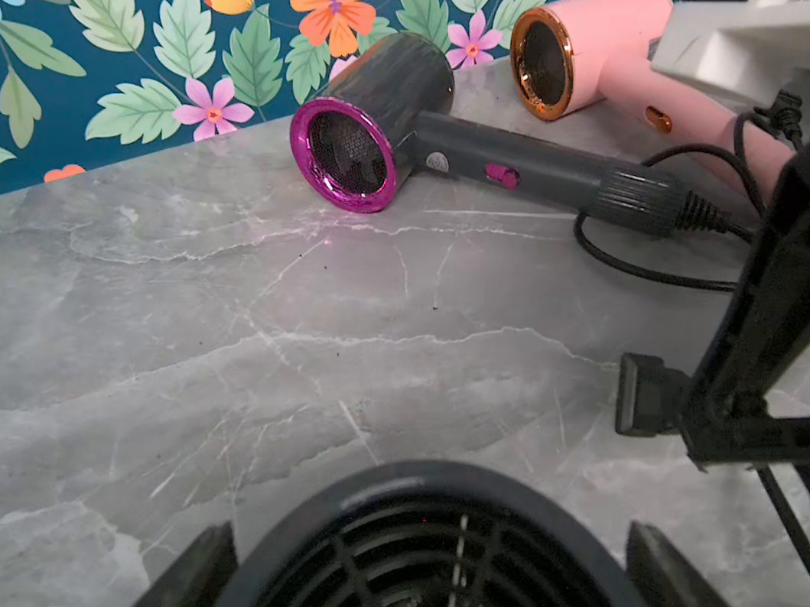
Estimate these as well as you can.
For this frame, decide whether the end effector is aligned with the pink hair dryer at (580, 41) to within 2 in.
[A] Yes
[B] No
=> [B] No
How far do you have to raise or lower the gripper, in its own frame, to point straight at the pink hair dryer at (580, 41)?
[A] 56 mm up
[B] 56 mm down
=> [A] 56 mm up
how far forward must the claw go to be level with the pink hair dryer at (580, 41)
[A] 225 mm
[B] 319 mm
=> [B] 319 mm
